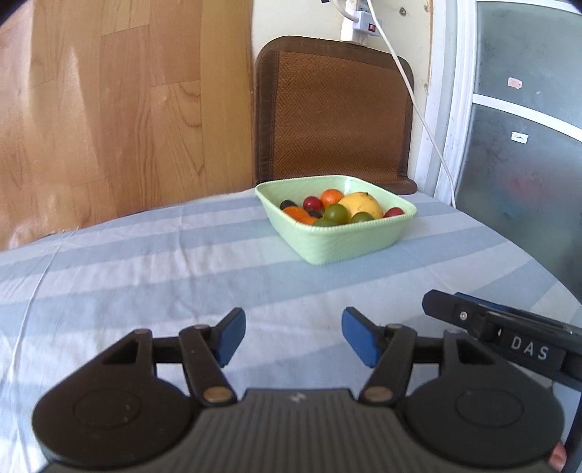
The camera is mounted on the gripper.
Input: What depth does the camera see the surface at (214, 49) at? Use m. Format: JSON
Output: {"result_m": 0.347}
Input: Checking: how far is the surface at (443, 45) from my camera right now? Use m. Format: JSON
Output: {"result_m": 0.446}
Input: Estimate the camera's range to the surface at (461, 342). Use m. Format: JSON
Output: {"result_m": 0.079}
Input: how much further back is the surface at (432, 236) compared to the surface at (333, 336)
Use m. Format: JSON
Output: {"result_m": 0.158}
Input: Need the farther of the surface at (170, 207) and the surface at (280, 464) from the camera. Format: JSON
Output: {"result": "surface at (170, 207)"}
